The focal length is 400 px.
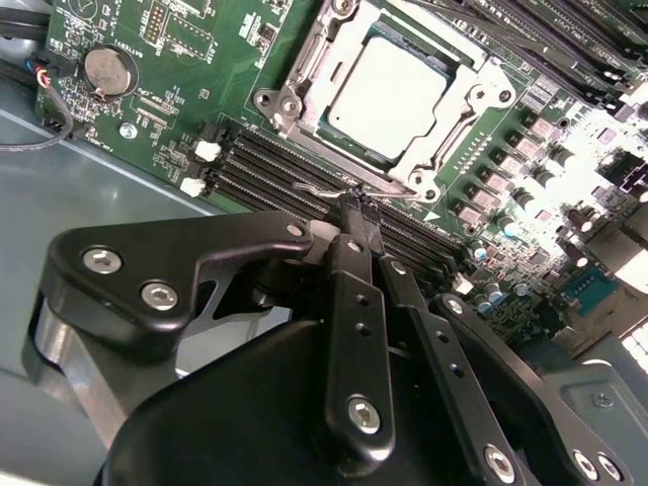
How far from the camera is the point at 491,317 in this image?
24.5 cm

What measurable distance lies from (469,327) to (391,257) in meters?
0.033

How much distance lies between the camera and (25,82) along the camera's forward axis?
0.200 metres

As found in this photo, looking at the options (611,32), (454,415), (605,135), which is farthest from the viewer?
(605,135)

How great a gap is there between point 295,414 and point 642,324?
20.8 cm

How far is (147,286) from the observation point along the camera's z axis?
7.3 cm

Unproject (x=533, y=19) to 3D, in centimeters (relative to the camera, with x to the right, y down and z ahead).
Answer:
(8.6, -9.1, 16.3)

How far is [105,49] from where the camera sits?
0.563 feet

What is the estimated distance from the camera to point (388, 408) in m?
0.067

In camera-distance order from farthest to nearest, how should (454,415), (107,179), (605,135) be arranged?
(107,179)
(605,135)
(454,415)

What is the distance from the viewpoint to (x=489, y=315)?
9.63 inches

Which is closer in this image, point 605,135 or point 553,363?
point 605,135

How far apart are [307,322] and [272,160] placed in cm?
12.6

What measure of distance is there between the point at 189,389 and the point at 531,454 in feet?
0.240

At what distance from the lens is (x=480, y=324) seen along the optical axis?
0.114 m

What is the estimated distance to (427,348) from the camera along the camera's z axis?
8.7 centimetres

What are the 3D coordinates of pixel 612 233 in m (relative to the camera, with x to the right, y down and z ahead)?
(0.149, -0.004, 0.205)

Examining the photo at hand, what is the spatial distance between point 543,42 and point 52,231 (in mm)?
267

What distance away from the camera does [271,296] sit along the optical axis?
0.109m

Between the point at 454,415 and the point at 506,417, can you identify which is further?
the point at 506,417

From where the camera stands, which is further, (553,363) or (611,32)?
(553,363)

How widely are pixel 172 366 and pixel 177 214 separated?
0.488ft

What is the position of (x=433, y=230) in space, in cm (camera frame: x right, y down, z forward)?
(6.0, -0.6, 21.6)
